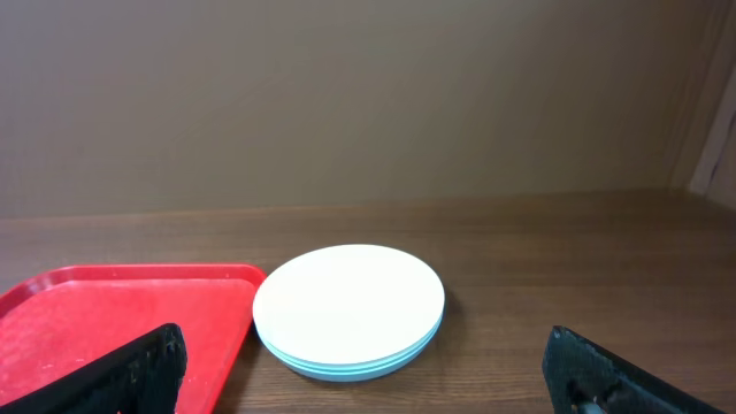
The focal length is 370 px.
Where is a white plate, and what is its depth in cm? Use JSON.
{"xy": [349, 304], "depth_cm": 37.2}
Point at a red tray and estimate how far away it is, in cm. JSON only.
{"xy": [81, 309], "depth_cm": 39.8}
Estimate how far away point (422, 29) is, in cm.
52.1
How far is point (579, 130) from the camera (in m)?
0.578
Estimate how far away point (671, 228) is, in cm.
49.5
